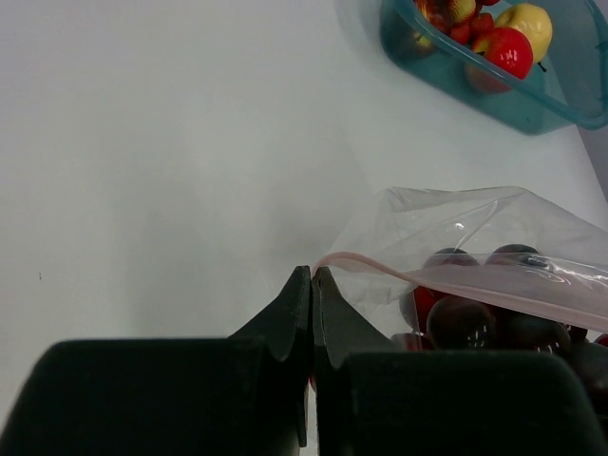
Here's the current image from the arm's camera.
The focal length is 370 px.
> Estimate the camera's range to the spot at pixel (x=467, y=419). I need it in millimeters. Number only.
30
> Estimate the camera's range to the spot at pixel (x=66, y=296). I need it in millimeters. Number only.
288
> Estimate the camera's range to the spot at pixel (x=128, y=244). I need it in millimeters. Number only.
314
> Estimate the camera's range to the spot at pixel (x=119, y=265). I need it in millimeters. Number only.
307
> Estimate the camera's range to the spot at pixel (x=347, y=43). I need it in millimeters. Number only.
465
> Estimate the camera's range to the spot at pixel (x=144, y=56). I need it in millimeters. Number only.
362
